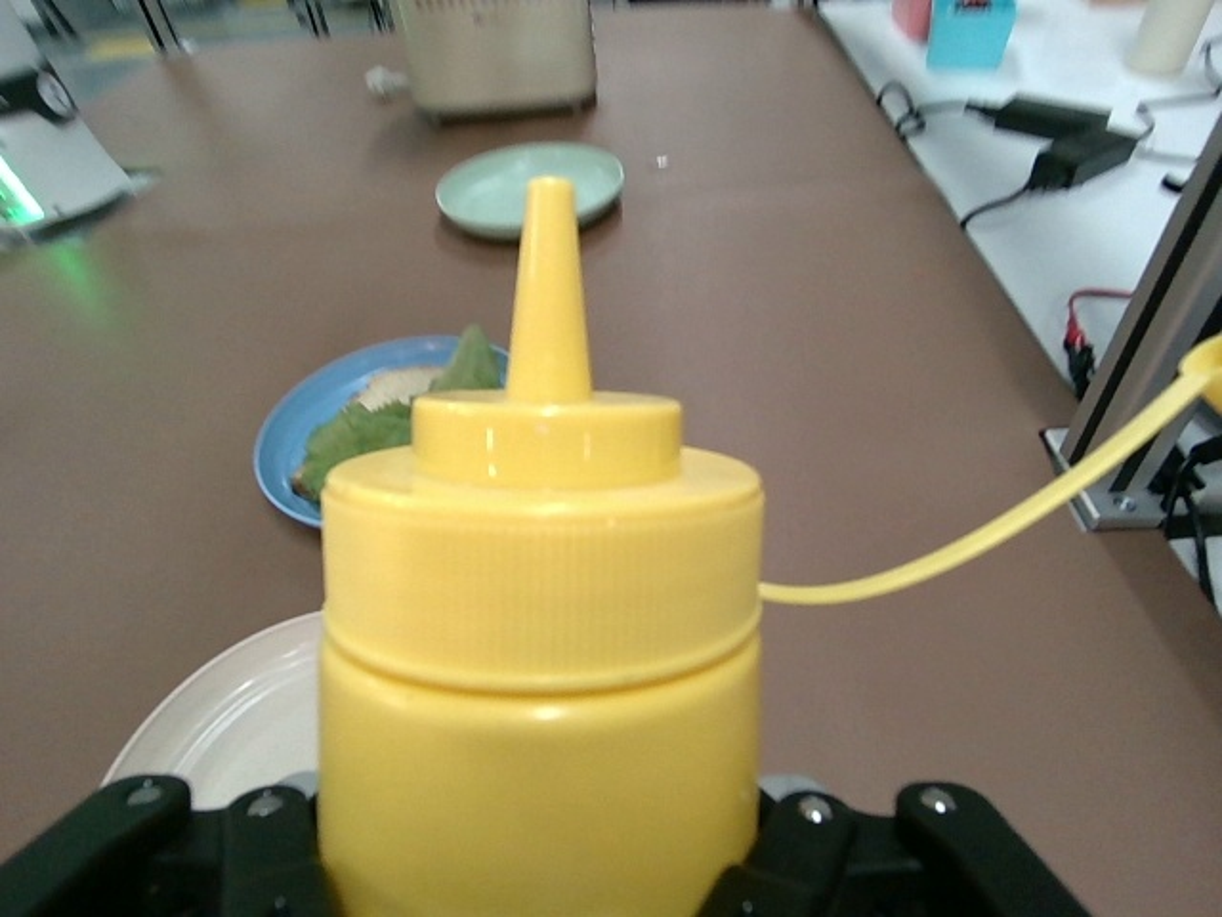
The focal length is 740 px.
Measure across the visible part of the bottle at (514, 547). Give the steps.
Actual span ≈ 5.4 cm
Edge pixels: (323, 544), (759, 553)
Span in the image = sqrt((759 - 323)^2 + (553 - 544)^2) = 436 px
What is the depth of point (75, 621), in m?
0.441
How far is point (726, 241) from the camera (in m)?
0.708
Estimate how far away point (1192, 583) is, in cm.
40.4
